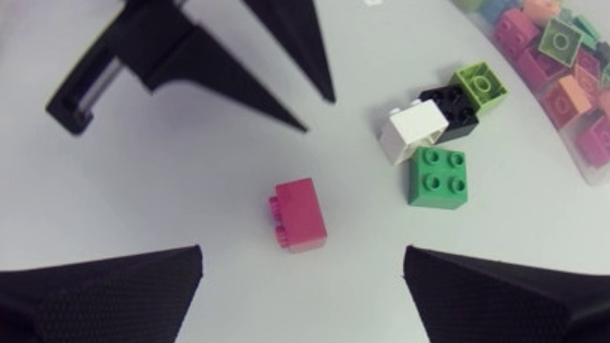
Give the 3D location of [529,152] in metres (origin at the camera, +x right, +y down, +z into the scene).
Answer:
(0.167, -0.014, 0.214)

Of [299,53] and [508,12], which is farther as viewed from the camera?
[508,12]

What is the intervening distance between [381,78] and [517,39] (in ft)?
0.401

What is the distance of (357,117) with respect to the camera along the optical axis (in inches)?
8.71

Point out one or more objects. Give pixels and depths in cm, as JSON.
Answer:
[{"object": "red brick", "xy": [297, 214], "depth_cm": 16.5}, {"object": "green brick", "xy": [444, 172], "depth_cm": 18.7}]

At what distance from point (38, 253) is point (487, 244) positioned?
30.6 centimetres

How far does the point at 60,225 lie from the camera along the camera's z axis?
192 mm

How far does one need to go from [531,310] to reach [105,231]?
8.77 inches

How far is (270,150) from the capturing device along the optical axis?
212mm

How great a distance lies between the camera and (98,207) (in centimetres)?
19.7

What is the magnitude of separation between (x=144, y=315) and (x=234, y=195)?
0.135m

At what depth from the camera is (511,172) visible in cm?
20.8

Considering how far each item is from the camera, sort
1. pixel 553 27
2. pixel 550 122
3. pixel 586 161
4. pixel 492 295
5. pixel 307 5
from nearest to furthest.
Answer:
pixel 492 295, pixel 307 5, pixel 553 27, pixel 586 161, pixel 550 122

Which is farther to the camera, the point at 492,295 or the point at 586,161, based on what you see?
the point at 586,161

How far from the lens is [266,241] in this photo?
19.2 cm

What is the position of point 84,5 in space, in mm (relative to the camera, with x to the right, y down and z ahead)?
(-234, -175, 274)

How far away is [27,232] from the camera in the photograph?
188 mm

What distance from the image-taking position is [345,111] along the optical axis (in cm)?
22.3
